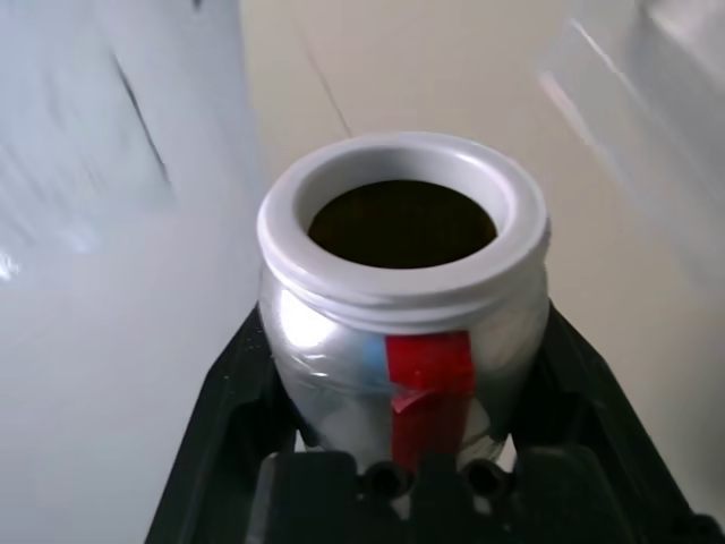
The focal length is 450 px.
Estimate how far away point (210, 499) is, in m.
0.065
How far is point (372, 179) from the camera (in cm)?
9.1
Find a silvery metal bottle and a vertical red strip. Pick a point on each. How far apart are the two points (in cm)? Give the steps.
Silvery metal bottle: pixel (333, 311), depth ≈ 6.6 cm
Vertical red strip: pixel (432, 365), depth ≈ 6.7 cm
Gap in the image plane ≈ 1.7 cm
Depth gap = 6.7 - 6.6 = 0.1 cm
Distance = √(gap in the image plane² + depth gap²) = √(1.7² + 0.1²) = 1.7 cm
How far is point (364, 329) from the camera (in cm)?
6.7
